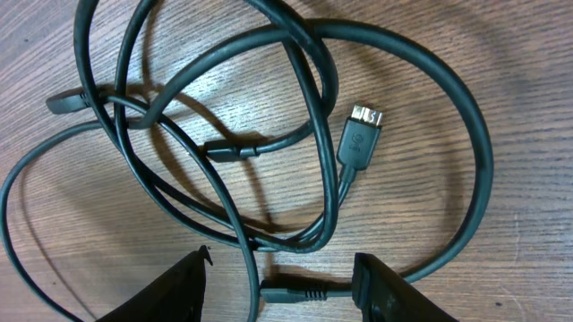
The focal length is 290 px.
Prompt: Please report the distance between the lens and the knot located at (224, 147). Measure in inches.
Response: Around 6 in.

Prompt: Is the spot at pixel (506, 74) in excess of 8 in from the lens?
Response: No.

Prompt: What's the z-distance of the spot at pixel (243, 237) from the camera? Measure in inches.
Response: Around 6 in.

